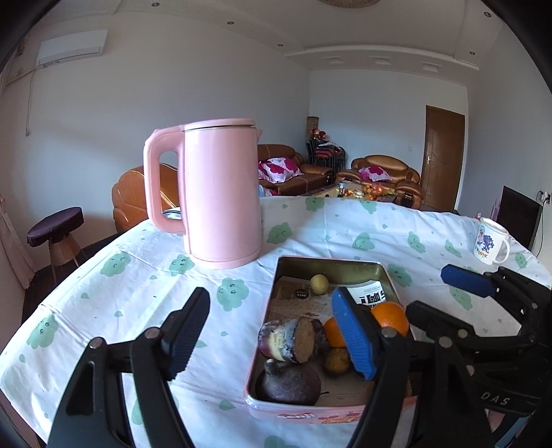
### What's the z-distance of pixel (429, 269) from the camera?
31 centimeters.

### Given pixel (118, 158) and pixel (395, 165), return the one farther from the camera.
Pixel (395, 165).

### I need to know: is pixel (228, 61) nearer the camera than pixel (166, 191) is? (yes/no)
No.

